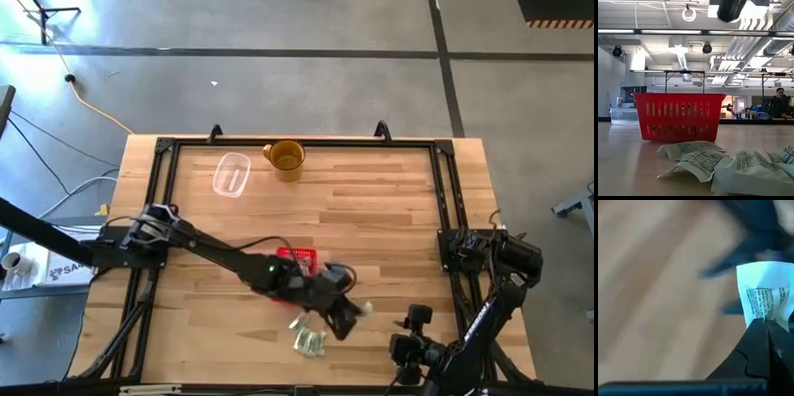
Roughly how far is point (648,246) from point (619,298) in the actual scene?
Roughly 75 mm.
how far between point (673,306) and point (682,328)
Roughly 29 mm.
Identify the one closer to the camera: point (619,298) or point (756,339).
Point (756,339).
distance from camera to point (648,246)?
Roughly 304 mm.
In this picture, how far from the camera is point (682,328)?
Roughly 292 mm.
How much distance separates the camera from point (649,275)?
Roughly 293 mm.
